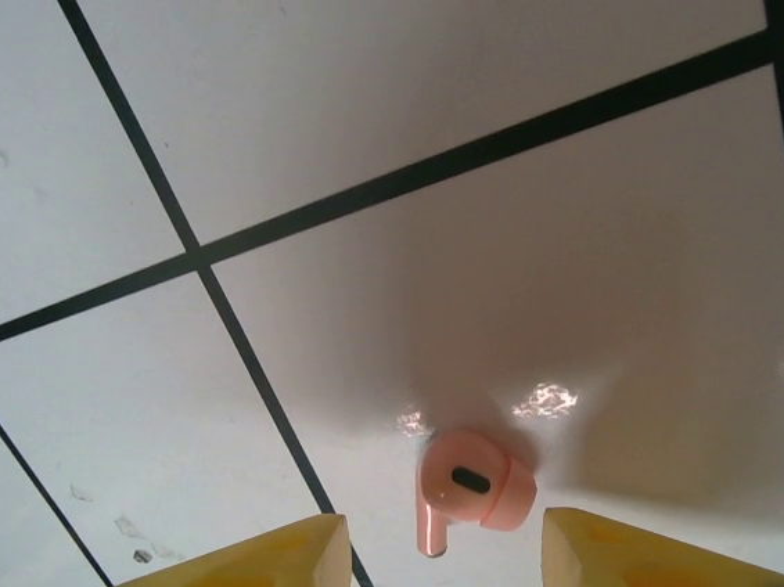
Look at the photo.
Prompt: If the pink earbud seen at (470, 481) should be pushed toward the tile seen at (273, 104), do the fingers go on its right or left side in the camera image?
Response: right

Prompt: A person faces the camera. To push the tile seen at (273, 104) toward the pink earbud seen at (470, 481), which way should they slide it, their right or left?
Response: left

